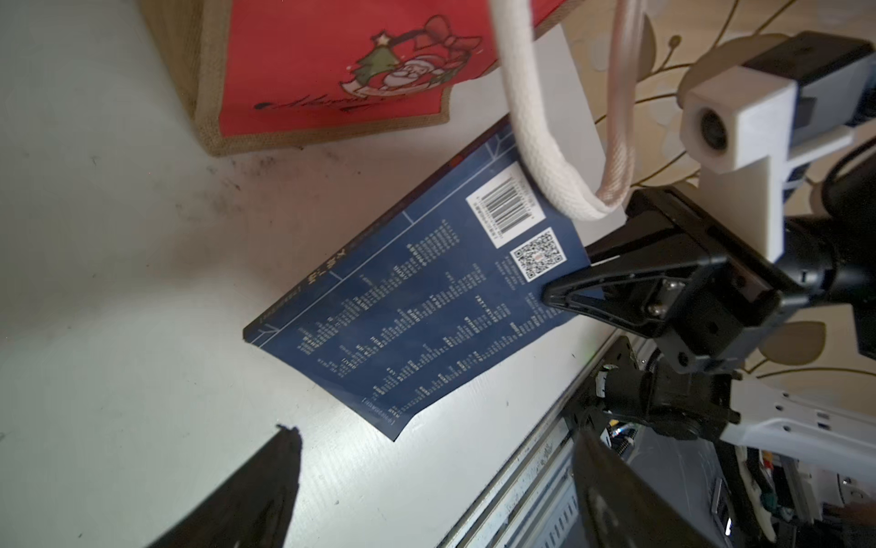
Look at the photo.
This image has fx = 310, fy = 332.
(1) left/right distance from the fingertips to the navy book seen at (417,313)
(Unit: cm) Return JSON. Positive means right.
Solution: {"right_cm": -1.2}
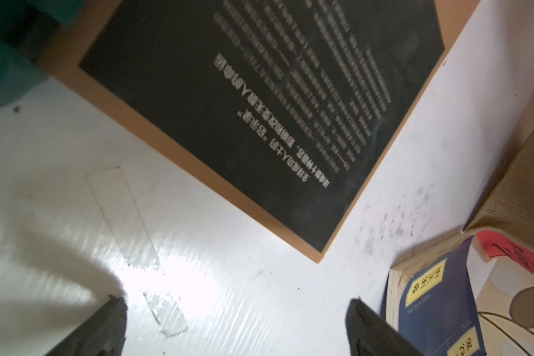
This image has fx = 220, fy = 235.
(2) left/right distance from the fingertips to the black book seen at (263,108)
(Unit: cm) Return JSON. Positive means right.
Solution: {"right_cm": 1.1}
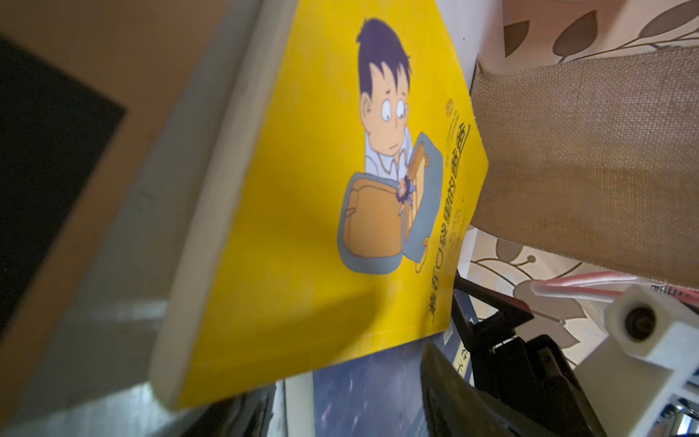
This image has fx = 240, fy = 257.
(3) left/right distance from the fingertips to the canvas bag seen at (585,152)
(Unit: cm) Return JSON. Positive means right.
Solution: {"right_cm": 23.1}
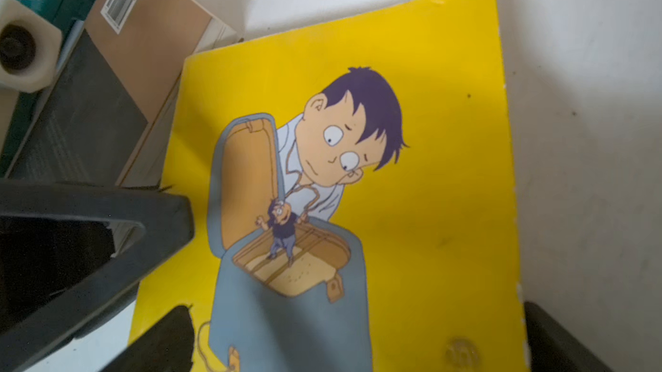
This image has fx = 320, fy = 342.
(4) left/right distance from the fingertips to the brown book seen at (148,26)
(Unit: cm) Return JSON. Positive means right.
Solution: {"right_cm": -11.9}
